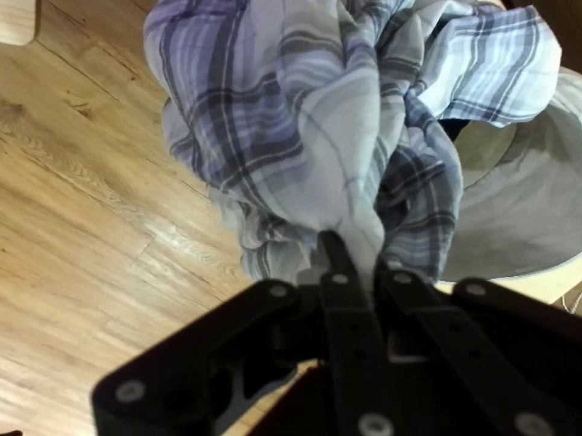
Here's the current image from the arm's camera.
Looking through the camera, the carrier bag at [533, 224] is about 60.3 cm away.
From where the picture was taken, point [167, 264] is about 143.0 cm away.
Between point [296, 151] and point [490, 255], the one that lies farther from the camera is point [490, 255].
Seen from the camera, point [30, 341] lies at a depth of 146.1 cm.
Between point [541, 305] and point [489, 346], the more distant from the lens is point [541, 305].
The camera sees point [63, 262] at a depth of 135.0 cm.
